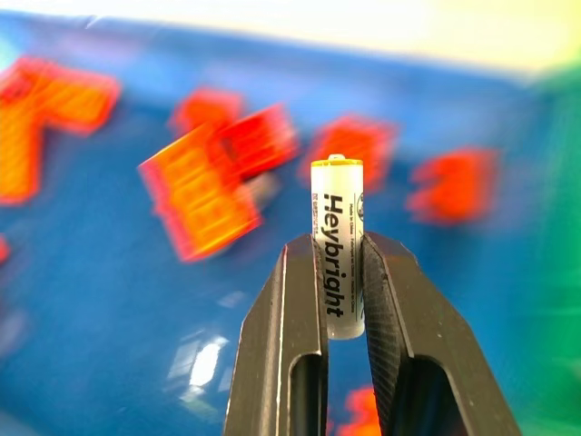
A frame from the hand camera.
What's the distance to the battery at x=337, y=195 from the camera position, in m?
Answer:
The camera is 0.092 m from the battery at x=337, y=195.
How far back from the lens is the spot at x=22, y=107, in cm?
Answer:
That's 25.3 cm.
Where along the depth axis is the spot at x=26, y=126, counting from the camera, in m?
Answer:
Looks like 0.249 m.
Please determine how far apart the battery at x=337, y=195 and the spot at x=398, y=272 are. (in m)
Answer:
About 0.027 m apart.
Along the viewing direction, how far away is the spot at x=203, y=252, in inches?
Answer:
7.4 in or so.
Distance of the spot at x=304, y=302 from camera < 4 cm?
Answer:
no
